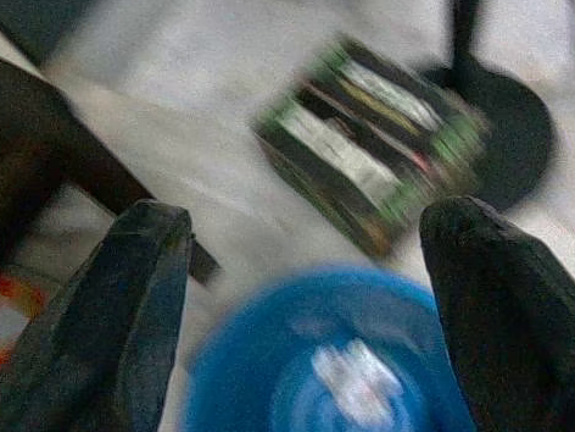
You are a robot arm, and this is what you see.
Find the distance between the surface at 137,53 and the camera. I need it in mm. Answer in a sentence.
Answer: The camera sees the surface at 137,53 at a depth of 849 mm.
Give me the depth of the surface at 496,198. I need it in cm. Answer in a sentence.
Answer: The estimated depth of the surface at 496,198 from the camera is 64.6 cm.
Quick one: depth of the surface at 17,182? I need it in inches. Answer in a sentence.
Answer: Relative to the camera, the surface at 17,182 sits at a depth of 12.4 in.
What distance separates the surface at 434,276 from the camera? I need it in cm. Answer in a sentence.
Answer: Looking through the camera, the surface at 434,276 is about 9.9 cm away.
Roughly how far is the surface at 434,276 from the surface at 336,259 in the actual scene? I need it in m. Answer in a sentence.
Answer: The segment joining the surface at 434,276 and the surface at 336,259 has a length of 0.583 m.
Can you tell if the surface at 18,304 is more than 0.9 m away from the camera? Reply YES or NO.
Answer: NO
